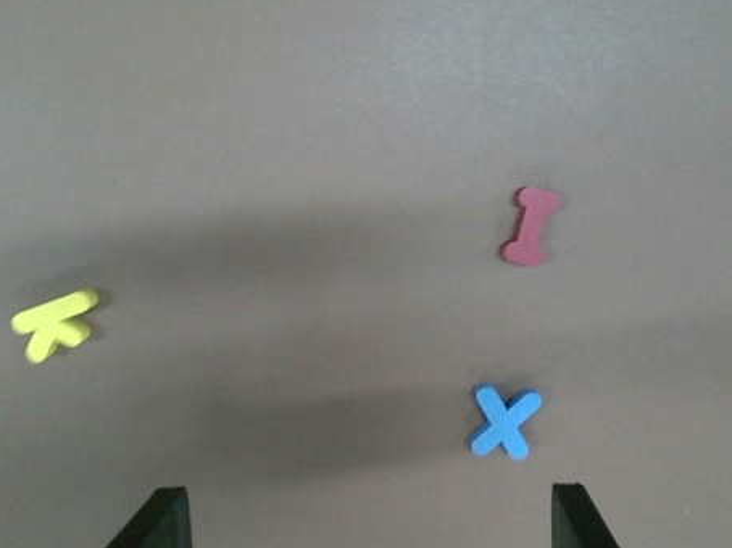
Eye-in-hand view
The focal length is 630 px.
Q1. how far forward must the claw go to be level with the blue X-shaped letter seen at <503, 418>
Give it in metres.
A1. Around 0.106 metres forward.

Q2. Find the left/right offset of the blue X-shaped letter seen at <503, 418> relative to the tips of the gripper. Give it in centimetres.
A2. About 5.1 centimetres right.

